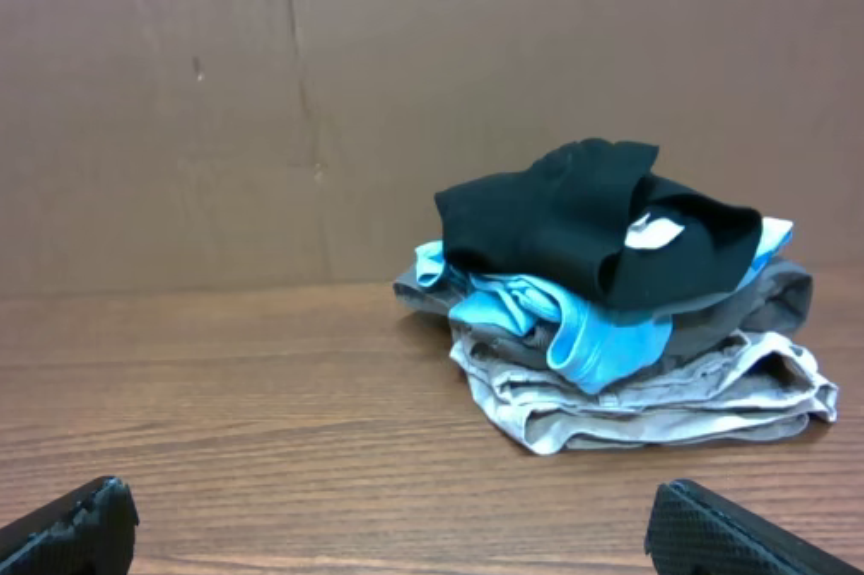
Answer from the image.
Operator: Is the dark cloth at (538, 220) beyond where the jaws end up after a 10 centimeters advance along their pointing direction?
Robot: yes
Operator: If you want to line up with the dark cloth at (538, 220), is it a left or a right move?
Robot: right
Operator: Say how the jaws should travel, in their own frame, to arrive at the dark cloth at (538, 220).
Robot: 9.9 centimeters to the right, 3.4 centimeters down and 29.8 centimeters forward
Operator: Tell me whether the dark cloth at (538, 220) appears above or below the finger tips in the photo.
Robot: above
